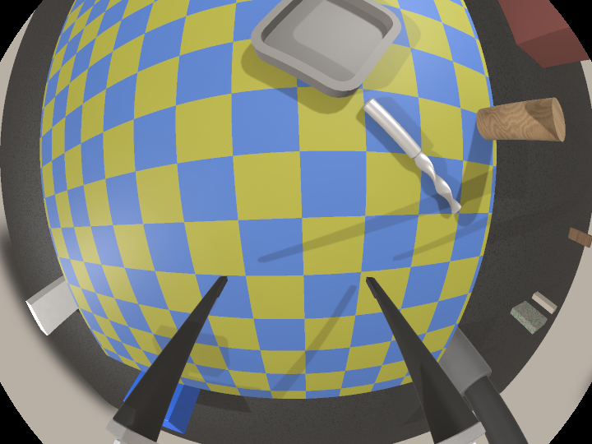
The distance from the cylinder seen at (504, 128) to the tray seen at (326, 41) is 15.2 centimeters.
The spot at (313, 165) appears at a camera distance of 13.7 centimeters.
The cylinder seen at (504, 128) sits 9.3 centimeters from the camera.
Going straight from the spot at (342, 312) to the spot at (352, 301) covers 1.4 centimeters.
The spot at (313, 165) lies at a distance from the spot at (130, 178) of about 15.5 centimeters.
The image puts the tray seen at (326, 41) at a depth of 10.8 centimeters.
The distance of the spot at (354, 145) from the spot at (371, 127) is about 1.8 centimeters.
